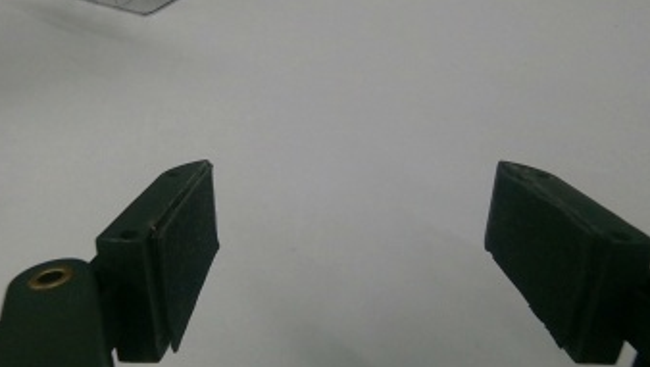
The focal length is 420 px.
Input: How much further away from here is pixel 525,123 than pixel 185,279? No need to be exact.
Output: About 133 millimeters.
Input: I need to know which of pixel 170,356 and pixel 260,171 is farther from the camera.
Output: Pixel 260,171, by depth.
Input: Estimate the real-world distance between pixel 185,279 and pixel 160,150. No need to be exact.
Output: The distance is about 167 millimeters.
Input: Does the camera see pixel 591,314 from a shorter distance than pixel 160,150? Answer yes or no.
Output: Yes
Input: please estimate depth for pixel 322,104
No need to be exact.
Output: 245 millimeters from the camera.
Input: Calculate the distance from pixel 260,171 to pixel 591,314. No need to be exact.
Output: Around 164 millimeters.
